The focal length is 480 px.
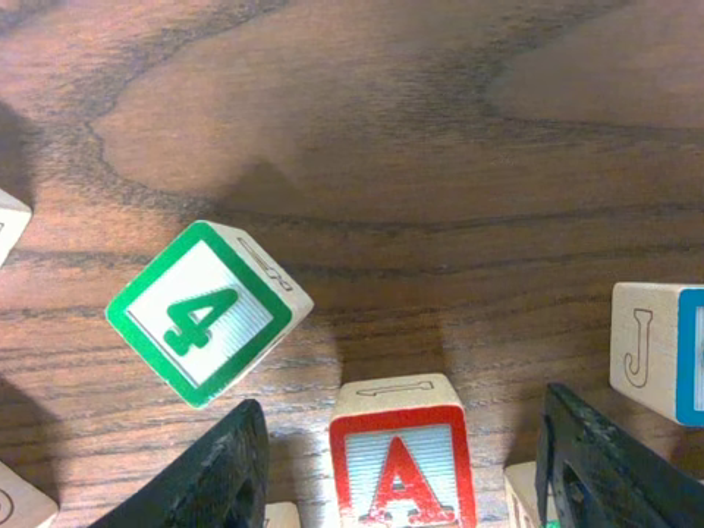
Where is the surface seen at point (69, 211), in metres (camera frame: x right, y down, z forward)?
(-0.079, -0.015, 0.139)

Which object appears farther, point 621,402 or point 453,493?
point 621,402

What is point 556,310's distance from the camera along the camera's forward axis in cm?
13.0

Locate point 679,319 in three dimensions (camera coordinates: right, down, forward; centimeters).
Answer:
(7.1, 1.2, 9.8)

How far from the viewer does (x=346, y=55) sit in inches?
5.34

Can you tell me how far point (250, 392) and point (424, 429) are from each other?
0.180 feet

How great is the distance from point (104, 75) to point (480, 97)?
0.107 m

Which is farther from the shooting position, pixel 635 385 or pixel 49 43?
pixel 49 43

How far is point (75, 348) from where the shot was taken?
0.138 metres

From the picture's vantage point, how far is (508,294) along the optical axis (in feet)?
0.430

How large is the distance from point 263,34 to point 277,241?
59 millimetres

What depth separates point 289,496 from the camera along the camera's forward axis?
0.134 metres

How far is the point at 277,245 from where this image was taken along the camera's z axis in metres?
0.136

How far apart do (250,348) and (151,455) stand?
57 millimetres

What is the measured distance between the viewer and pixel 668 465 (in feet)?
0.196

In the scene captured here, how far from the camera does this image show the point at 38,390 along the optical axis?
13.9cm
